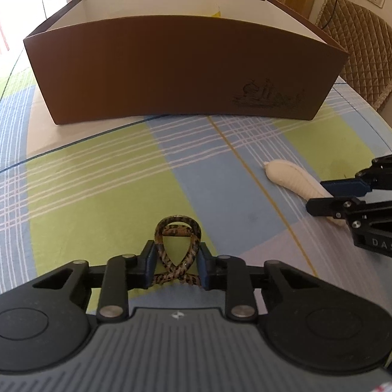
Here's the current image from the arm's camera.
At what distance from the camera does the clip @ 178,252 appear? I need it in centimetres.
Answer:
Roughly 16 cm
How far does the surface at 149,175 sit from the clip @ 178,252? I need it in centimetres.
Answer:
Roughly 8 cm
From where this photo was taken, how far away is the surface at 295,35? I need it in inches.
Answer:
Roughly 6 in
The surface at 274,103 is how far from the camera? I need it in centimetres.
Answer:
Roughly 23 cm
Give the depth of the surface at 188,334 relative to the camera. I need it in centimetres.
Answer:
Roughly 5 cm
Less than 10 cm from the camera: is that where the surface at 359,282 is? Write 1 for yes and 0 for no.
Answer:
0
